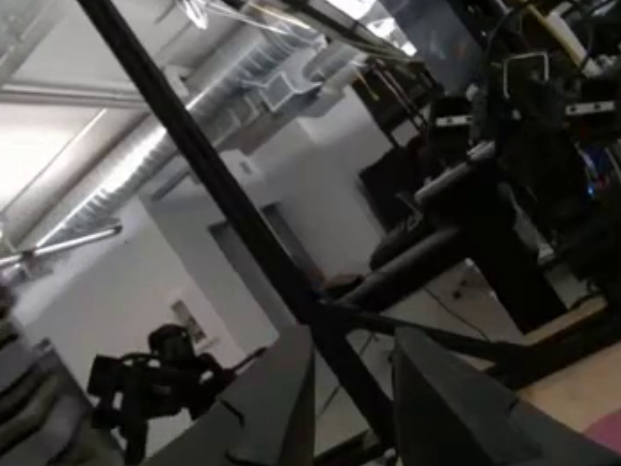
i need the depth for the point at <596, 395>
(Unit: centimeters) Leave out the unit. 61
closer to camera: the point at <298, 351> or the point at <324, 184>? point at <298, 351>
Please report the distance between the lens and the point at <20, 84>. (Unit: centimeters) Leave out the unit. 343
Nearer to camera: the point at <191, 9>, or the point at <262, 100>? point at <191, 9>
